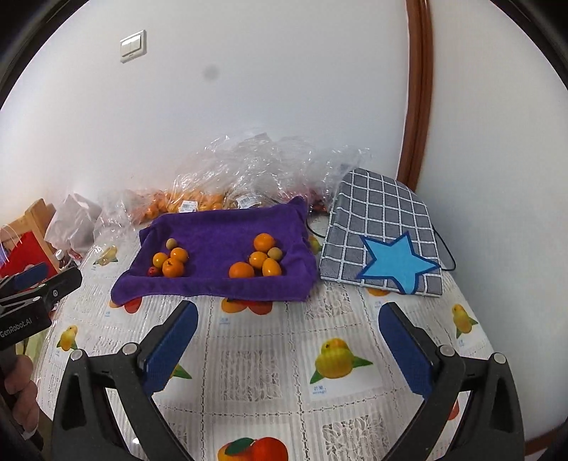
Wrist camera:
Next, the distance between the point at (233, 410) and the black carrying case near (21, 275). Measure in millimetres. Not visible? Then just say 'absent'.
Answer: absent
Locate the checked cloth and estimate the distance from the camera (millimetres). Not visible? Then just say 'absent'.
Answer: (383, 234), 420 mm
From the point at (104, 300), how far is the point at (196, 357)? Measure in millimetres.
Answer: Close to 252 mm.
